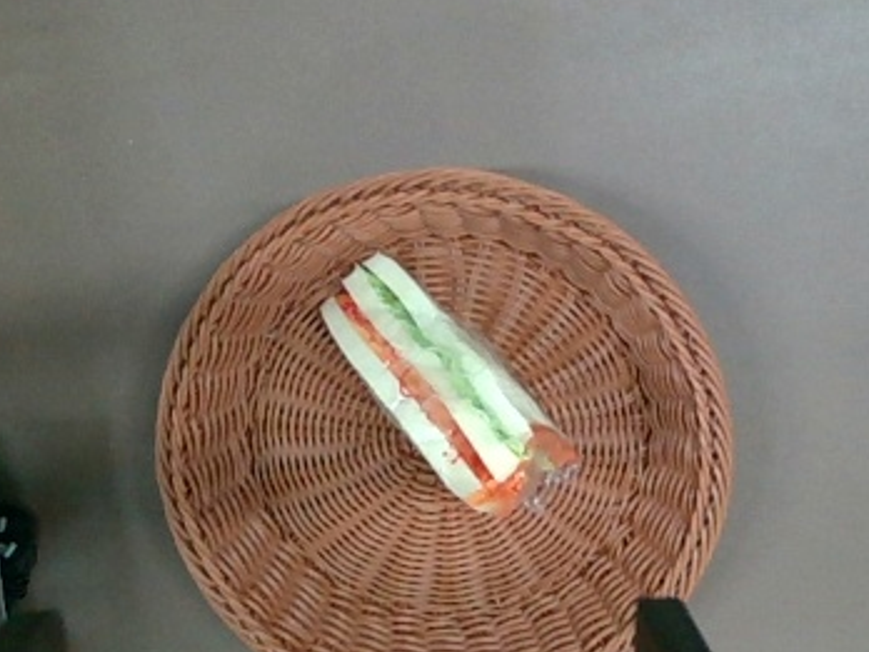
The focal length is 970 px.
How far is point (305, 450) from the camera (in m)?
0.534
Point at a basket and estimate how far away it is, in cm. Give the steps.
Position in the image: (255, 430)
Edges: (244, 642), (640, 246)
Size in the image = √((640 − 244)² + (642 − 246)²) = 560 px
Physical size ≈ 29.3 cm
Distance from the camera = focal length × physical size / size in the image = 970 × 29.3 / 560 = 50.8 cm
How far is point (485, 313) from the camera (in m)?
0.517
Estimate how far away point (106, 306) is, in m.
0.538
